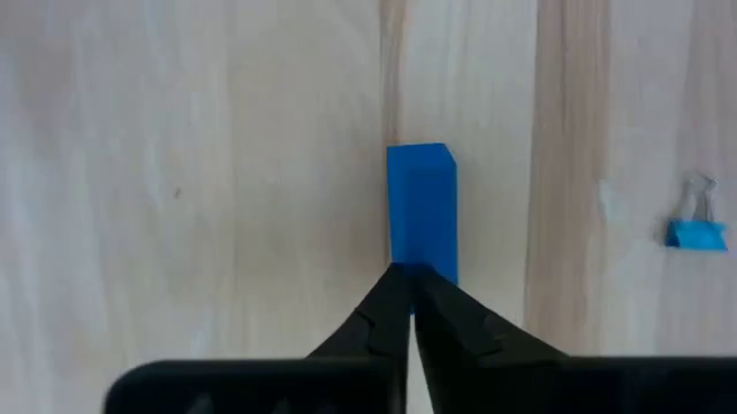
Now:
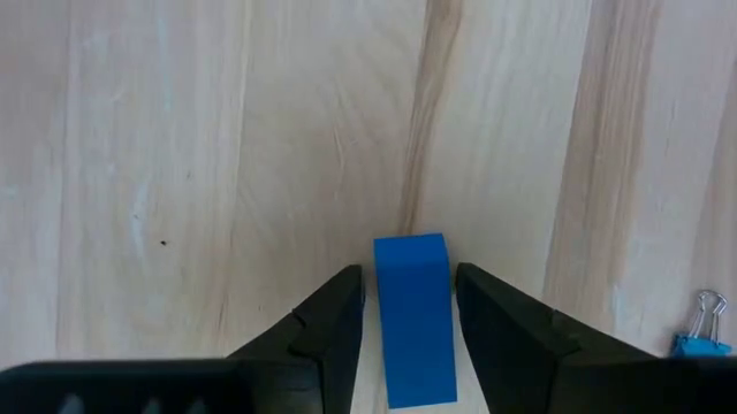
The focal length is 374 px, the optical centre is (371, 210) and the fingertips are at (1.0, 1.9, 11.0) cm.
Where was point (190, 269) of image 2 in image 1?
[204, 216]
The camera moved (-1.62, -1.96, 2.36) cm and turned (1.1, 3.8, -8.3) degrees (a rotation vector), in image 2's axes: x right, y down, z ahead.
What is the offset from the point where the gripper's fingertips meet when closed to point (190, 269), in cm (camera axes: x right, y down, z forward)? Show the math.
In image 1: (204, 216)
Lens distortion: small
Without the rotation = (204, 216) rotated by (-1.1, -3.8, 8.3) degrees = (174, 197)
Disparity in y = 197 - 269 = -72 px
Pixels from centre = 197 - 210 = -13 px
Depth = (focal length · move down - pixels from centre · move ahead) / disparity = (374 · (-1.96) - (-13) · 2.36) / (-72) = (-733.04 - (-30.68)) / (-72) = -702.36 / (-72) = 9.8 cm
Right of the camera = (x - centre x) · depth / focal length = (190 - 371) · 9.8 / 374 = -4.7 cm
Down from the camera = (y - centre y) · depth / focal length = (269 - 210) · 9.8 / 374 = 1.5 cm
Offset = (right, down, depth) - fingertips = (-4.7, 1.5, 9.8) - (1.0, 1.9, 11.0) = (-5.7, -0.4, -1.2) cm
Is that point where the fingertips would close? no
